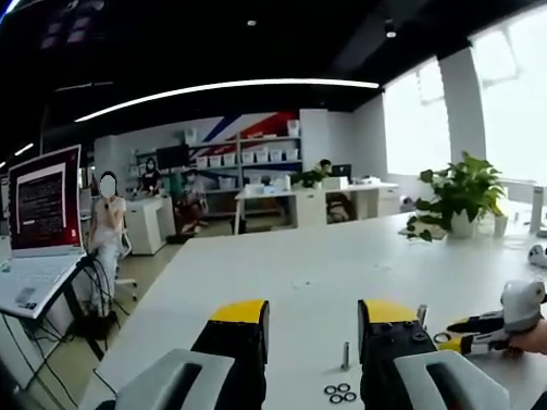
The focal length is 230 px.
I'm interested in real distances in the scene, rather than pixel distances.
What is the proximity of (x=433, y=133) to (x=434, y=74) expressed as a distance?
95.0 centimetres

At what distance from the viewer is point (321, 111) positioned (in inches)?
182.97

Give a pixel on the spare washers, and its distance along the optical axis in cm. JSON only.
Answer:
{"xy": [340, 394], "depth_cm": 23.7}

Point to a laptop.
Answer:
[38, 233]

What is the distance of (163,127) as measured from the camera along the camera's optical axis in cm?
441.8

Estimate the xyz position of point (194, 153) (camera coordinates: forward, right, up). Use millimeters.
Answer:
(4475, -1663, 1029)

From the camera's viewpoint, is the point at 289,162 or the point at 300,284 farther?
the point at 289,162

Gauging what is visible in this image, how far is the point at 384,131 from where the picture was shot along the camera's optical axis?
389.9 centimetres

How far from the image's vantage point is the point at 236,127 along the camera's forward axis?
14.823ft

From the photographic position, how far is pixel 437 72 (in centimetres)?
231.2

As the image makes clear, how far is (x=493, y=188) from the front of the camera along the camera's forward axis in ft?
1.996

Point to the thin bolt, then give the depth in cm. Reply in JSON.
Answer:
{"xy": [346, 356], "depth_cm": 29.7}

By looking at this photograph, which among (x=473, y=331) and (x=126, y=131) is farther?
(x=126, y=131)

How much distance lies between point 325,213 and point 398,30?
2.918 metres

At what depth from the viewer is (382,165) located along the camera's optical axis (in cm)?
407.9

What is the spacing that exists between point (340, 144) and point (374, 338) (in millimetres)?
5185

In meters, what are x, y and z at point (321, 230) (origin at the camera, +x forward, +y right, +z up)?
(1.139, 0.240, -0.127)

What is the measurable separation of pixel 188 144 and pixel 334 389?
4.877 m

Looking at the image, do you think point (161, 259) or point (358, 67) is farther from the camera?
point (358, 67)

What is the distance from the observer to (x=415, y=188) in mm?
3206
